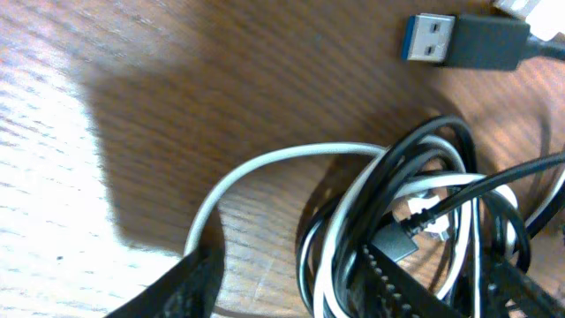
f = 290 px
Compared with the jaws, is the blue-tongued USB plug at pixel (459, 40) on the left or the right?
right
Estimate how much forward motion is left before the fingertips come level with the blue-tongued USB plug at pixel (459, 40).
approx. 0.8 in
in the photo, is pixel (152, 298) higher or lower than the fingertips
lower
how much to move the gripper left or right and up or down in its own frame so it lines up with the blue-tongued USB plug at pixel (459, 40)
2.1 in right, then 2.6 in up
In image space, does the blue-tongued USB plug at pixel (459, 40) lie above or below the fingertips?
above
